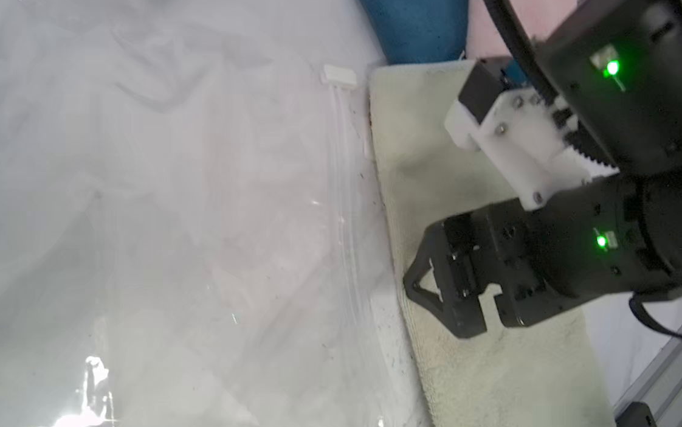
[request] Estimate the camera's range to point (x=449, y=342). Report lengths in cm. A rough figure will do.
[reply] 33 centimeters
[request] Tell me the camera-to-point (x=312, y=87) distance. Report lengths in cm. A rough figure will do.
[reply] 32 centimeters
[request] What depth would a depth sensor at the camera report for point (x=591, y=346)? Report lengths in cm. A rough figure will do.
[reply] 43 centimeters
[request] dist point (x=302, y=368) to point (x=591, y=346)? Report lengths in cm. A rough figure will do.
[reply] 32 centimeters
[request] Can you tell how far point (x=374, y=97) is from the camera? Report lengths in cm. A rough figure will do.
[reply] 35 centimeters
